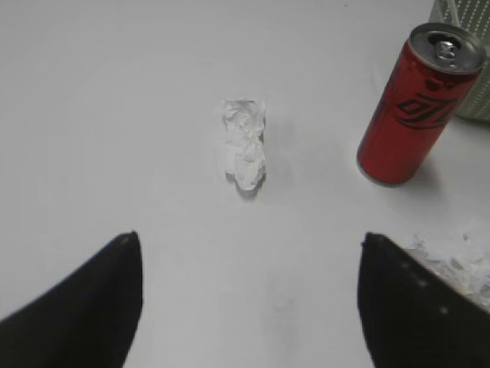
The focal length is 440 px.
1. What is the distance that the fingertips are from the white tissue located at <243, 115>?
approx. 31.0 centimeters
